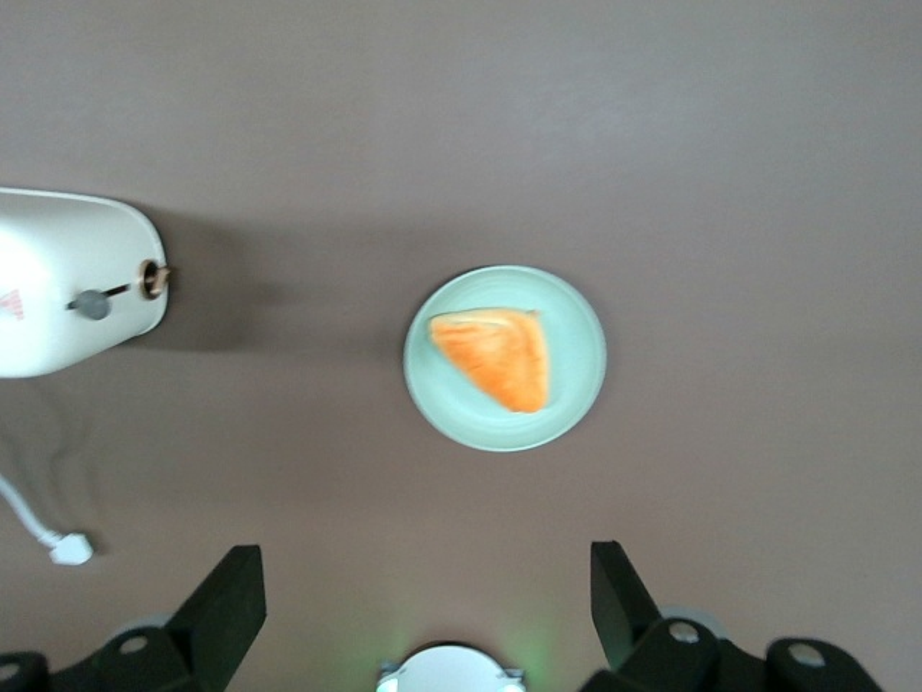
The planar move that aligns the end effector with the toaster at pixel (58, 281) is 30.2 cm left and 6.9 cm up.
The axial distance from the jaws to the toaster at pixel (58, 281) is 27.1 cm.
